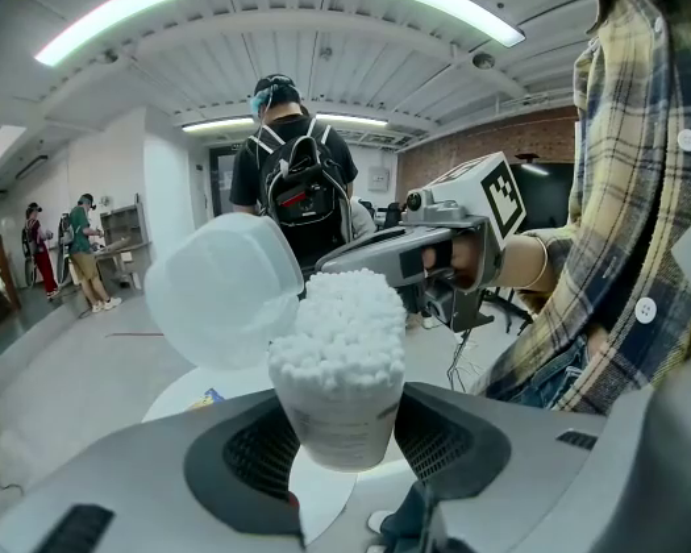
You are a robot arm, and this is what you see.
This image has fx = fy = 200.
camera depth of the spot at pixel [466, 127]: 2.56 m
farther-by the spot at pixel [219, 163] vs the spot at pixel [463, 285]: 3.67 m
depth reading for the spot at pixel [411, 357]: 1.46 m
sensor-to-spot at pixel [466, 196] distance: 0.14 m
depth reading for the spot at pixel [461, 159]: 2.85 m
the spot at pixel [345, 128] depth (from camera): 3.67 m
